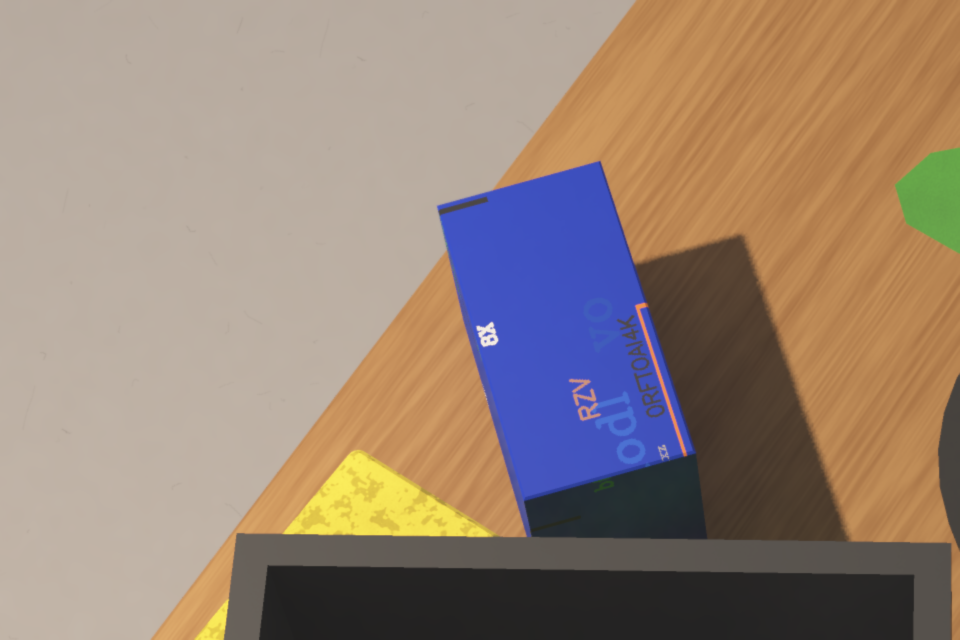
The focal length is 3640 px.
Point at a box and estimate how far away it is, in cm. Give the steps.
Pixel: (572, 361)
Edge pixels: (486, 397), (660, 346)
Span in the image = sqrt((660 - 486)**2 + (397 - 346)**2) = 181 px
Actual span ~ 6.1 cm
Depth = focal length * actual span / span in the image = 3640 * 6.1 / 181 = 122.7 cm
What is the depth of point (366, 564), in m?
1.02
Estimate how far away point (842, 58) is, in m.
1.35
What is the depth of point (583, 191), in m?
1.24
